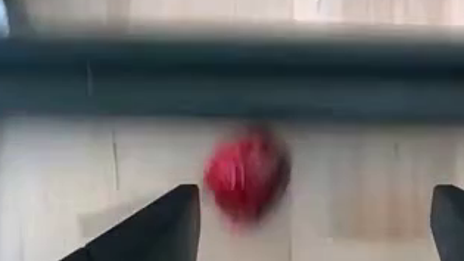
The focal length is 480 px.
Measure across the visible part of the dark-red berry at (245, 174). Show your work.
Actual span ≈ 2.3 cm
Edges: (215, 201), (282, 143)
Span in the image = sqrt((282 - 215)^2 + (201 - 143)^2) = 89 px
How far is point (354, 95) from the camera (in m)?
0.109
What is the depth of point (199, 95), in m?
0.108
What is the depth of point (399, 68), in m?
0.112
